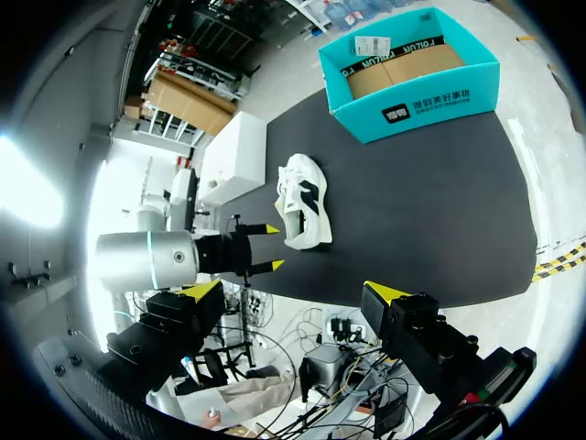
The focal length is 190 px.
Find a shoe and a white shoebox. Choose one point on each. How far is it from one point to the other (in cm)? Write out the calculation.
Shoe: pixel (302, 185), depth ≈ 49.6 cm
White shoebox: pixel (234, 158), depth ≈ 64.8 cm
Difference across the image ≈ 26.7 cm
Depth difference = 64.8 − 49.6 = 15.2 cm
Total distance = √(difference across the image² + depth difference²) = √(26.7² + 15.2²) = 30.7 cm
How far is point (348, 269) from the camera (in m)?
0.454
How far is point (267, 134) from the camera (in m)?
0.783
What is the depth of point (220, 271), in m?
0.314
